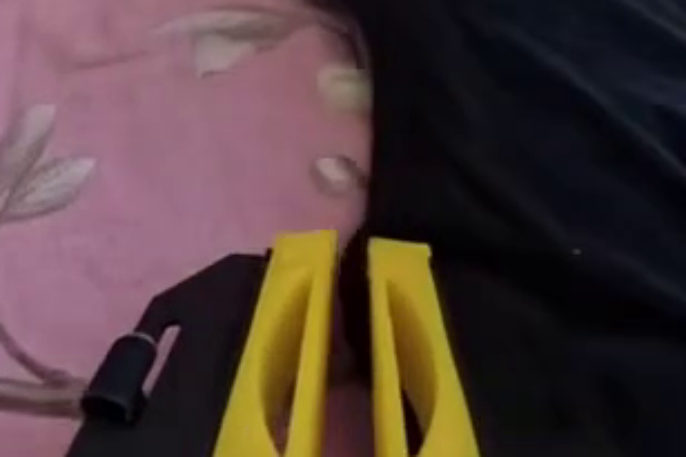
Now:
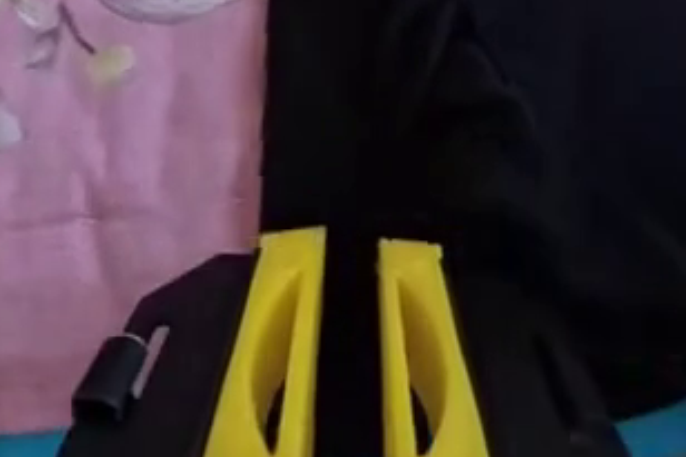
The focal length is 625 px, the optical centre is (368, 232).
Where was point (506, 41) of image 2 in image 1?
out of view
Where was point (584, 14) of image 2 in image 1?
out of view
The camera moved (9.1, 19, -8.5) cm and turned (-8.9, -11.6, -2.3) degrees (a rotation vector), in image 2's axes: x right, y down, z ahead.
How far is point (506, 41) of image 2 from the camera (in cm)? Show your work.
Same point in image 1: out of view, so can't triangulate
Estimated depth ≈ 23.4 cm
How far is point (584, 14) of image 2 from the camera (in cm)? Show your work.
Same point in image 1: out of view, so can't triangulate
Estimated depth ≈ 24.0 cm
